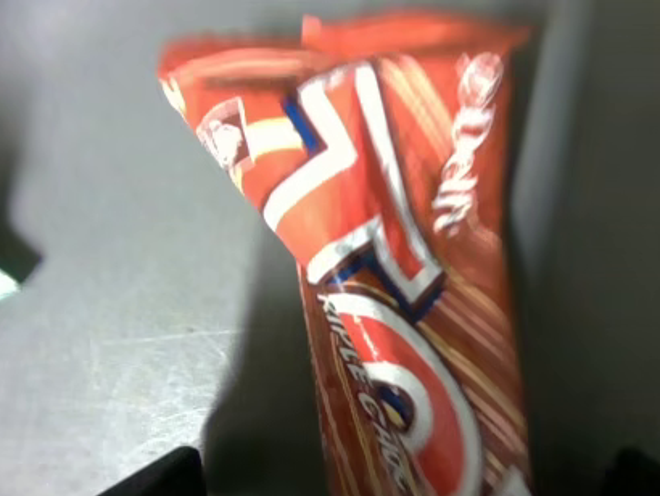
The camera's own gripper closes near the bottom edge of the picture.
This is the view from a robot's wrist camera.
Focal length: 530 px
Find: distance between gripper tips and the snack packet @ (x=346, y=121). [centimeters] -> ~6.2 centimeters
